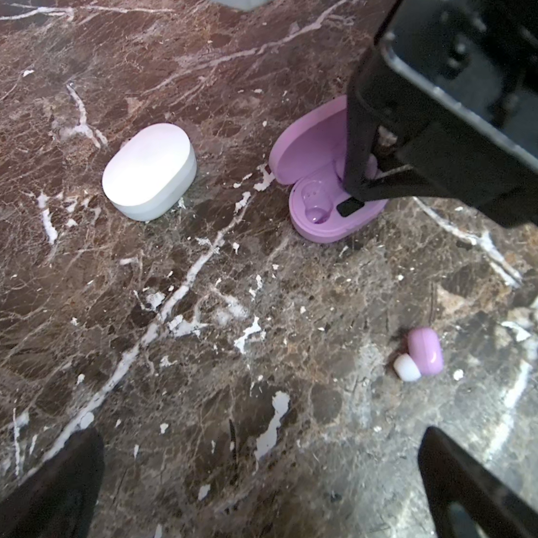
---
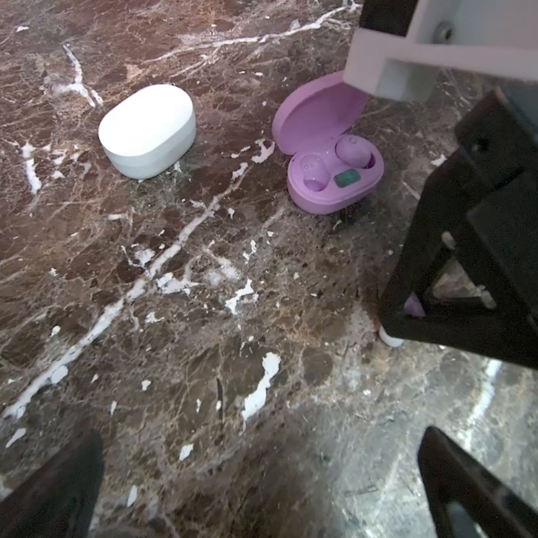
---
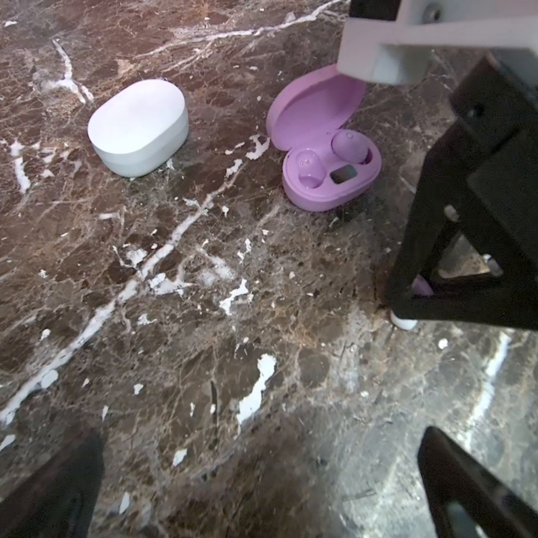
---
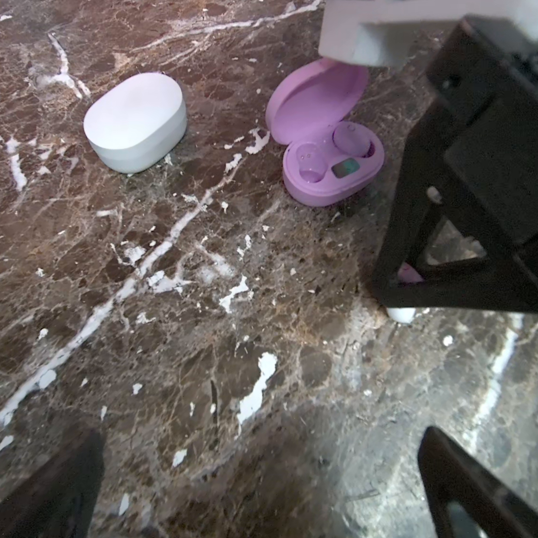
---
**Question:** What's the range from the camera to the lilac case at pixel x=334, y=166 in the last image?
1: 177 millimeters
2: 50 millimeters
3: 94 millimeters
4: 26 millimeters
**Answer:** 1

